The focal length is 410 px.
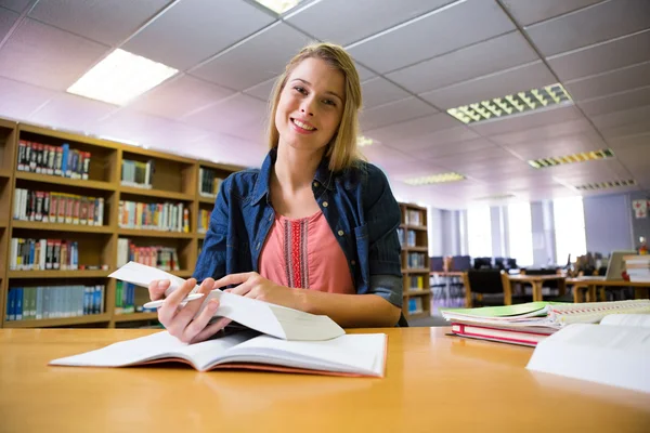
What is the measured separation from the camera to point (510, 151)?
6.13 meters

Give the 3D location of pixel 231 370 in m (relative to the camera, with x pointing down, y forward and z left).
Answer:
(0.18, 0.47, 0.11)

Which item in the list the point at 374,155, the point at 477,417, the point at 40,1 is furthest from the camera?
the point at 374,155

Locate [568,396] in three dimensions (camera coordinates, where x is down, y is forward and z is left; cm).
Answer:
(16, 37, -22)

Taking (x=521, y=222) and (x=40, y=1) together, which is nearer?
(x=40, y=1)

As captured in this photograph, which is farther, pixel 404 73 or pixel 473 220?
pixel 473 220

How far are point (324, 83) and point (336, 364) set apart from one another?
2.76 feet

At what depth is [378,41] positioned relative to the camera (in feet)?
10.4

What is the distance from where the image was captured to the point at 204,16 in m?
2.85

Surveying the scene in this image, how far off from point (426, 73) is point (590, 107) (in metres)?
2.14

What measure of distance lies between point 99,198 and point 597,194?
10506 mm

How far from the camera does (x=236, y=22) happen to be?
9.60 ft

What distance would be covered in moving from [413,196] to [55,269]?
8.22 m

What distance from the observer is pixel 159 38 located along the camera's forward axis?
3129 millimetres

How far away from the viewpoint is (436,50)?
10.7ft

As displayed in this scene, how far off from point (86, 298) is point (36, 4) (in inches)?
84.0

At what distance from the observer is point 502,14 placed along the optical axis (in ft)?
9.19

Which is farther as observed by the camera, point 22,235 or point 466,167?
point 466,167

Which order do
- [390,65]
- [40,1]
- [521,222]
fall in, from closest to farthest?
[40,1], [390,65], [521,222]

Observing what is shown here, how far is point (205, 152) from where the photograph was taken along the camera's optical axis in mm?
6355

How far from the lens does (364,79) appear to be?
380 cm

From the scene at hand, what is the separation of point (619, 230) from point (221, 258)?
11.5m

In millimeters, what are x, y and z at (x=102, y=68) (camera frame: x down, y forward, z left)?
(-1336, 3709, 2011)
